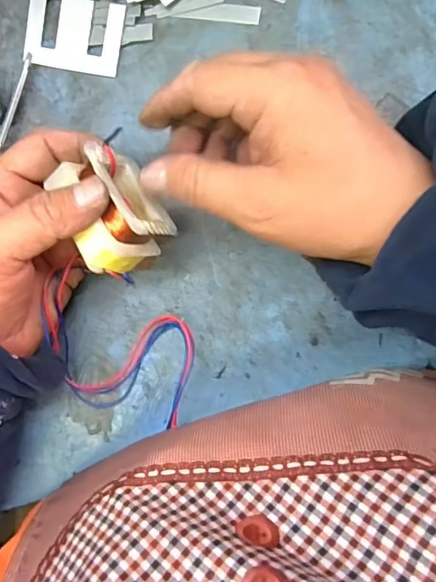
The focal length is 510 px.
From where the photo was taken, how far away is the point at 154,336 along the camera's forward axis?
0.34m

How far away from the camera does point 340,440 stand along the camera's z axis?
23.0 centimetres

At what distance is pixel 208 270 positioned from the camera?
33.1 centimetres

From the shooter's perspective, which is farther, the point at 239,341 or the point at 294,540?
the point at 239,341

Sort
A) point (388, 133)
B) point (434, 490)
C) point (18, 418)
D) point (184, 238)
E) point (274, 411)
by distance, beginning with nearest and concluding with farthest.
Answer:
point (434, 490) → point (388, 133) → point (274, 411) → point (18, 418) → point (184, 238)

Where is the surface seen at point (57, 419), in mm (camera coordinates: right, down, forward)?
(-110, 87, 346)

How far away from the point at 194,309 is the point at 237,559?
0.541 ft

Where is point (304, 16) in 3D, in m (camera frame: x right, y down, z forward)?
(0.053, -0.172, 0.317)

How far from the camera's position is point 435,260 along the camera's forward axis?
0.21 meters

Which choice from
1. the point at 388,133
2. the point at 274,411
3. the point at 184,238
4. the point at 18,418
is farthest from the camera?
the point at 184,238

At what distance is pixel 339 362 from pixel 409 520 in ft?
0.45

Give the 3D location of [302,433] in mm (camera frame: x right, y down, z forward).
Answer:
(37, 64, 238)

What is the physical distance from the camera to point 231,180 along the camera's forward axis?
0.23 meters

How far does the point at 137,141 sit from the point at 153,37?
0.07 m

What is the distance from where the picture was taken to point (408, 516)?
7.86 inches

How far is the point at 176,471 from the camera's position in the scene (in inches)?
9.41

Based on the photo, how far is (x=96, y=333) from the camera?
0.34 meters

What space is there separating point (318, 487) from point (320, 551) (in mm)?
23

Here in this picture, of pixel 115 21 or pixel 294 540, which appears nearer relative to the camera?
pixel 294 540

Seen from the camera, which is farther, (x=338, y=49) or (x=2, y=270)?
(x=338, y=49)

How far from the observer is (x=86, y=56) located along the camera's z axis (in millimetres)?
325

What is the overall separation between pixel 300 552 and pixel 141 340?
0.551 ft

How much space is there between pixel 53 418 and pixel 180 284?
0.417 feet
